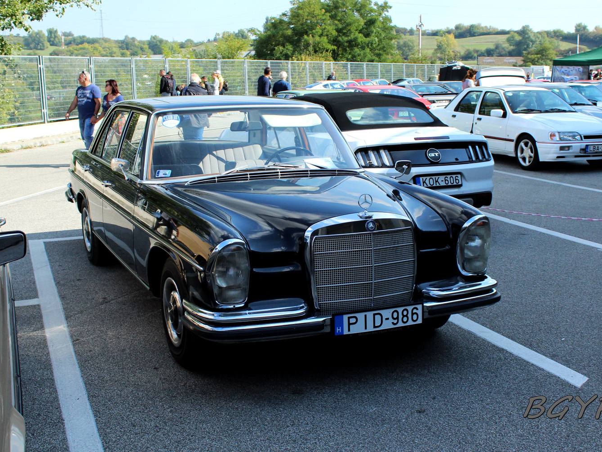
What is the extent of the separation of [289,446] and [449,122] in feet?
37.9

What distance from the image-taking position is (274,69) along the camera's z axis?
31.9 m

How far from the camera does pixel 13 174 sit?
11121mm

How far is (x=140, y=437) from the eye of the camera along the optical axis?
289 cm

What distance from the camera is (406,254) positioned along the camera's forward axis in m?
3.43

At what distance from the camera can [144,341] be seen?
4.00 m

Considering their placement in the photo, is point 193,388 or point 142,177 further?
point 142,177

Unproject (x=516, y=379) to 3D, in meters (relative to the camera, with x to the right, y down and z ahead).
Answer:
(1.25, 0.89, 3.53)

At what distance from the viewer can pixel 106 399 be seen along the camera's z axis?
3.26m

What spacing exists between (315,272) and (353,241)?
27 cm

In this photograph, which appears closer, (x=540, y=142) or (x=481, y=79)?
(x=540, y=142)

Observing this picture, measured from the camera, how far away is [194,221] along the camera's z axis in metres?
3.28

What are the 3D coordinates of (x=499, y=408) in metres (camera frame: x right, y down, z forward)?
(1.04, 0.96, 3.20)

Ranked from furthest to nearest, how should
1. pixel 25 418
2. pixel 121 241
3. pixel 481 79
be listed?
pixel 481 79 > pixel 121 241 > pixel 25 418

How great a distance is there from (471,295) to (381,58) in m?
62.7

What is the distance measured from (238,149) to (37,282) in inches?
89.9

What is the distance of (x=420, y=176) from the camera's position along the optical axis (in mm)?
6602

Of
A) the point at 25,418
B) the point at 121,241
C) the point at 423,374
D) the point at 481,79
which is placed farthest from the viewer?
the point at 481,79

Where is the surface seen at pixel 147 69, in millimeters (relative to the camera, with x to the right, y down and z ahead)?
(-5883, -5977, 22799)

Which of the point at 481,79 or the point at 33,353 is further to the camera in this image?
the point at 481,79

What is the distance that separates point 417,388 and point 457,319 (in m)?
1.22

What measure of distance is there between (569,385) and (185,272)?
2254 millimetres

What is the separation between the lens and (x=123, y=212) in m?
4.31
